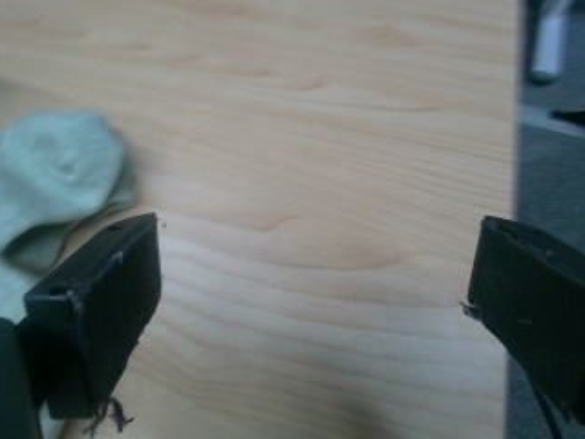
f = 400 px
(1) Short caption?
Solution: Open gripper above a tabletop
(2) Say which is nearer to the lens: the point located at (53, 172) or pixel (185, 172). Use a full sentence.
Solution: Between the point located at (53, 172) and pixel (185, 172), the one more in the foreground is the point located at (53, 172).
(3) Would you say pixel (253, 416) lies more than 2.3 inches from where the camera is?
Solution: Yes
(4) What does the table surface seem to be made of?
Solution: It looks like wood or a wood-grain laminate.
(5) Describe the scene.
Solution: A gripper with two black fingers is open over a light, wood-grained table. A crumpled pale green fabric item lies at the left, and a grey floor shows past the table's right edge.
